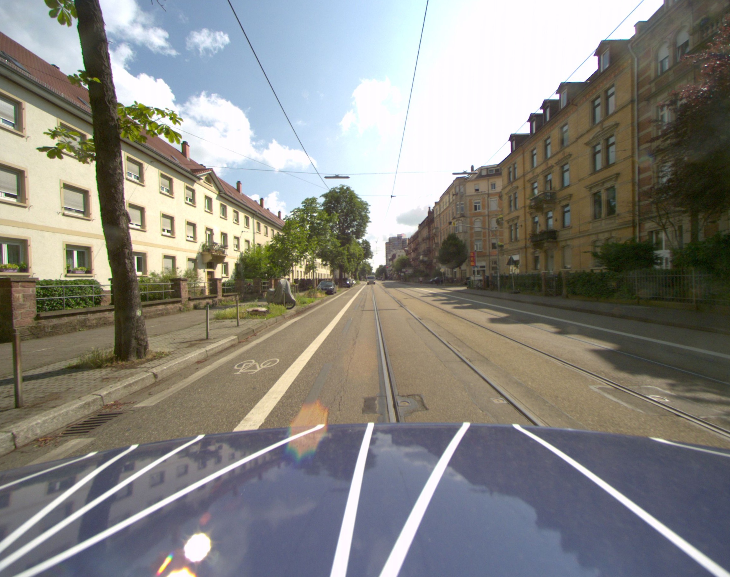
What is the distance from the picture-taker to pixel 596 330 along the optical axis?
7.86 meters

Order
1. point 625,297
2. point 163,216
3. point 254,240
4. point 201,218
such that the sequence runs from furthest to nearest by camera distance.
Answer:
1. point 254,240
2. point 201,218
3. point 163,216
4. point 625,297

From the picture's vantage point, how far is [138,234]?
18231mm

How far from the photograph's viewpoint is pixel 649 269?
46.3 ft

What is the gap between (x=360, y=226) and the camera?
4348 cm

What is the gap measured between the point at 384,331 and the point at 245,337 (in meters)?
4.09

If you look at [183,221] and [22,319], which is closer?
[22,319]

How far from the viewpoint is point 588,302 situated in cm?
1404

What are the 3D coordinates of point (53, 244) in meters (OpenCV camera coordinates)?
(-14.53, -2.05, 13.48)

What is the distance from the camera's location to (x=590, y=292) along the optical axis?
46.2 ft

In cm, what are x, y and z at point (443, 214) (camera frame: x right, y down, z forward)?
(1841, -1728, 6560)

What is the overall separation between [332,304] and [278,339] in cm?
1049

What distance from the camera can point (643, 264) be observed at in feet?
46.2

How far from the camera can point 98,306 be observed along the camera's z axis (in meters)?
9.93

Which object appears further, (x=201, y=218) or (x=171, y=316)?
(x=201, y=218)

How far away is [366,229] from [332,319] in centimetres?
3527

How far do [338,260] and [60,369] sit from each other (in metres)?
32.4

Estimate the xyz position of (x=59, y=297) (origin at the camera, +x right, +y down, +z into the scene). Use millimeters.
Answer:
(-9111, 246, 8650)

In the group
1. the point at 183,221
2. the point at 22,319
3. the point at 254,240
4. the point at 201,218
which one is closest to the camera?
the point at 22,319

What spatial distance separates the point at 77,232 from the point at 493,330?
1980cm

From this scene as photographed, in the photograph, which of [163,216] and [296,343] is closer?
[296,343]

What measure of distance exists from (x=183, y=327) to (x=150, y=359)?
4525 millimetres

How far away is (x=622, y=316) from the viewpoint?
9649 millimetres
